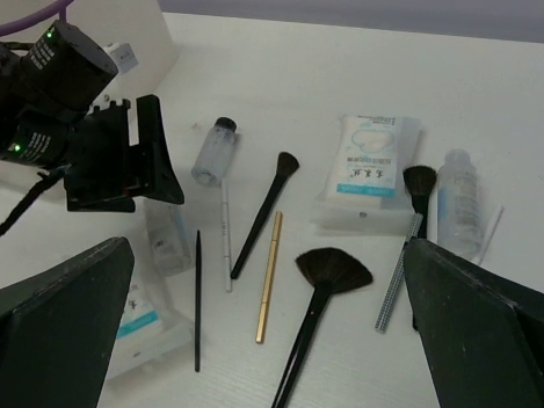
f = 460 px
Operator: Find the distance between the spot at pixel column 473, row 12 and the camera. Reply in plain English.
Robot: The depth of the spot at pixel column 473, row 12 is 26 inches.
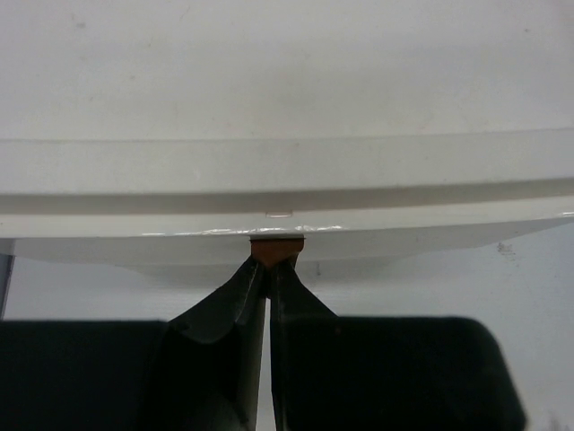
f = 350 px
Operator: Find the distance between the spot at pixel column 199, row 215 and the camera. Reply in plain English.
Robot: The depth of the spot at pixel column 199, row 215 is 4 inches.
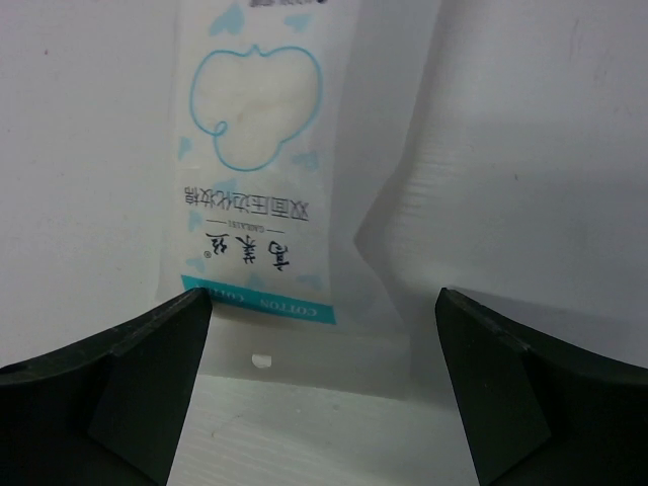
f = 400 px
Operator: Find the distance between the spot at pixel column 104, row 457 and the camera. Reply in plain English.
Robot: The depth of the spot at pixel column 104, row 457 is 3 inches.
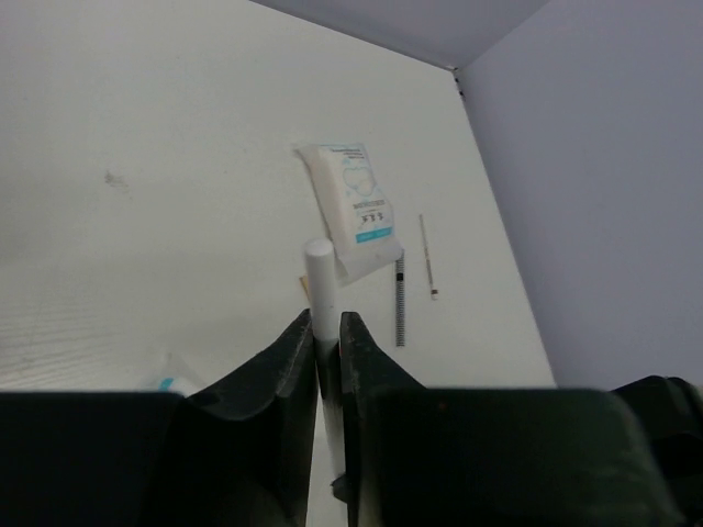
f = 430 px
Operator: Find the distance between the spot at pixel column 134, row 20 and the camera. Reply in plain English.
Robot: The depth of the spot at pixel column 134, row 20 is 17 inches.
